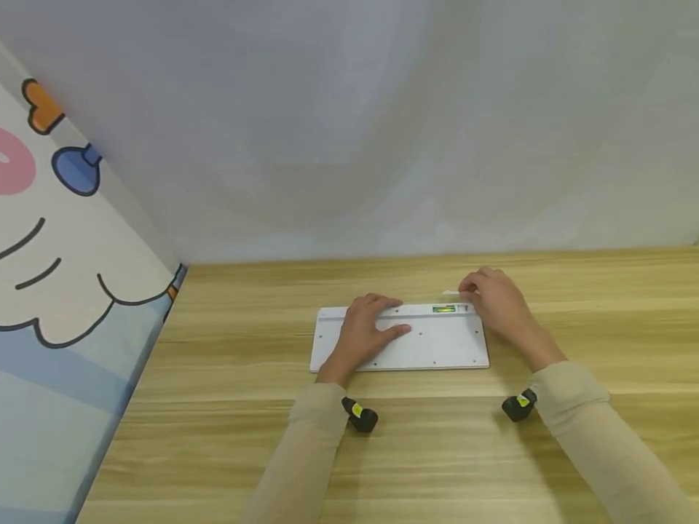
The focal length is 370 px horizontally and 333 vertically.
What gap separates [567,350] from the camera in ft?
1.819

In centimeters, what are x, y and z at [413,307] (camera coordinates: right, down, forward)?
(10.9, 8.7, 62.5)

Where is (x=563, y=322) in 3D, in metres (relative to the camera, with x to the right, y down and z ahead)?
(0.356, 0.113, 0.581)

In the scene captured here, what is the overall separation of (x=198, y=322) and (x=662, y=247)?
84.5 cm

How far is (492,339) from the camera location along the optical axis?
580 mm

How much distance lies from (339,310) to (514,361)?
0.299 m

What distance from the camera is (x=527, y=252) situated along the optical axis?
654 millimetres

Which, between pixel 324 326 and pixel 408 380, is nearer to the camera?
pixel 408 380

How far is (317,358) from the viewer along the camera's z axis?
599mm

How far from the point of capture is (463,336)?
588mm

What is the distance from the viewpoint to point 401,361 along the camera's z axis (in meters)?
0.581

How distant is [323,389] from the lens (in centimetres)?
48.2

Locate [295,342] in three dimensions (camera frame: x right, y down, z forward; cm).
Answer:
(-9.1, 15.2, 65.0)

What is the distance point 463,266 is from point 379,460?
376mm

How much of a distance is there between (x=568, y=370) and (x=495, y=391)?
0.143 metres

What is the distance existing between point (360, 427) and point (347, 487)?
0.082 meters

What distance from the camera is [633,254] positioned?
62.0 cm

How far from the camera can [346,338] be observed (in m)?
0.566

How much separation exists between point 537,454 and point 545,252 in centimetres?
36.7
